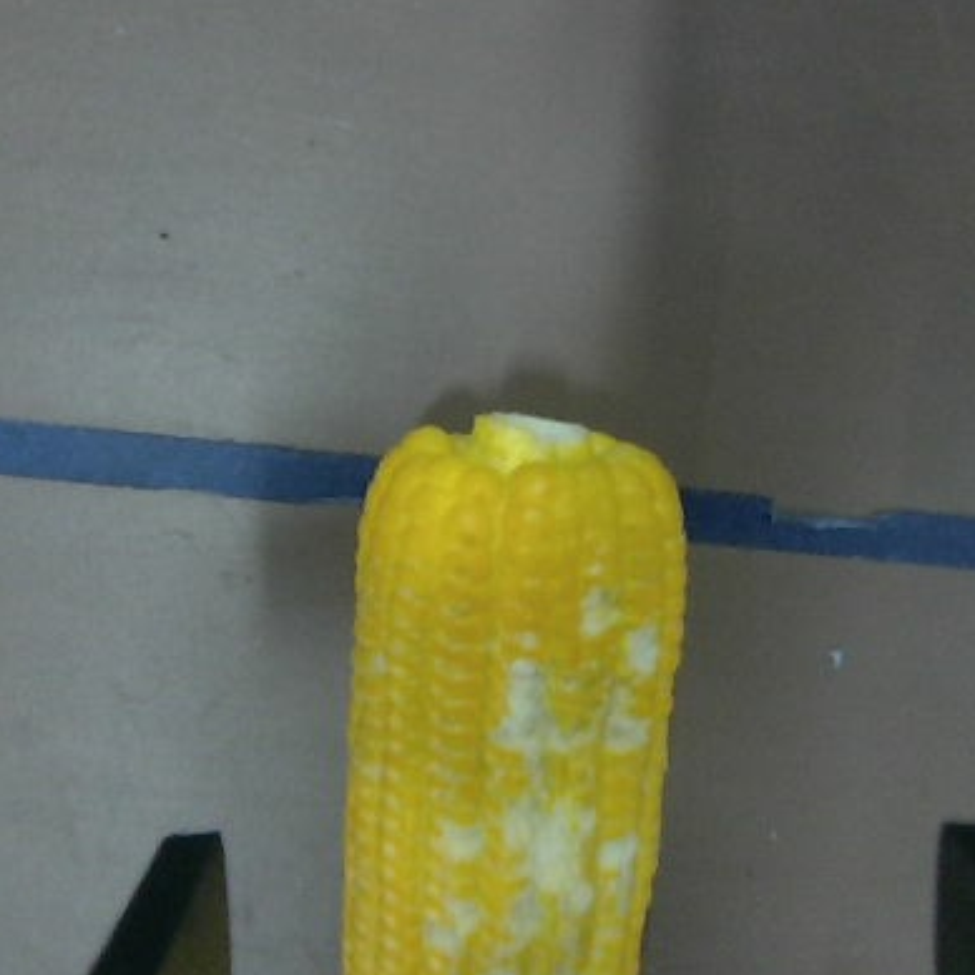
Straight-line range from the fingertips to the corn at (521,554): 4.2 centimeters.
